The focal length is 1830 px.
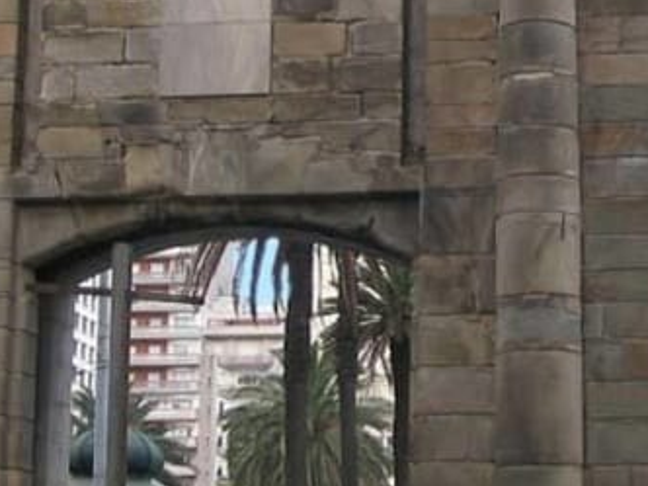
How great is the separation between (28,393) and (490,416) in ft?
14.5

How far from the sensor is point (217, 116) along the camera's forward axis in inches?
673

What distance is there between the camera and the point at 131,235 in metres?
17.1

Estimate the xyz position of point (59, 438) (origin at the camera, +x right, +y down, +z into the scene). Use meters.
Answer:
(-2.55, 1.89, 18.08)

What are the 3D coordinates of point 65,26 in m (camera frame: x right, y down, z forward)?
(-2.43, -2.04, 17.67)

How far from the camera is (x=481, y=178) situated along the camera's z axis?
16.3m

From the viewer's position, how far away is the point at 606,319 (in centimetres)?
1606

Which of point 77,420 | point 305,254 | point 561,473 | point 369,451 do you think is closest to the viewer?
point 561,473

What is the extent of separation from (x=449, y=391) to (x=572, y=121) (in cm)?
260

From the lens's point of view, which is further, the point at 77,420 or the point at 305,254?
the point at 77,420

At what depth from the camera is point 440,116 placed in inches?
652

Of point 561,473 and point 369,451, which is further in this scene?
point 369,451

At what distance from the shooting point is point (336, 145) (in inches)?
661

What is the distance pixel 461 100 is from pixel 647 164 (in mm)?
1773

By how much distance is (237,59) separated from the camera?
1718cm

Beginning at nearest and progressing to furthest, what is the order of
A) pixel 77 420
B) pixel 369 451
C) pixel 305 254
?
pixel 305 254 < pixel 369 451 < pixel 77 420

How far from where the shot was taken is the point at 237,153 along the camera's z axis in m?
16.9

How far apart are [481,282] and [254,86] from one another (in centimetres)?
286

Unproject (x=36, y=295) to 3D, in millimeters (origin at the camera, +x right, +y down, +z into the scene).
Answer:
(-2666, 493, 17433)

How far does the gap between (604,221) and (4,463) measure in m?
5.84

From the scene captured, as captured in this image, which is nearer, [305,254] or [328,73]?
[328,73]

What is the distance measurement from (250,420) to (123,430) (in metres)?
53.7

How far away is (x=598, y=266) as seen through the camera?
1617 cm
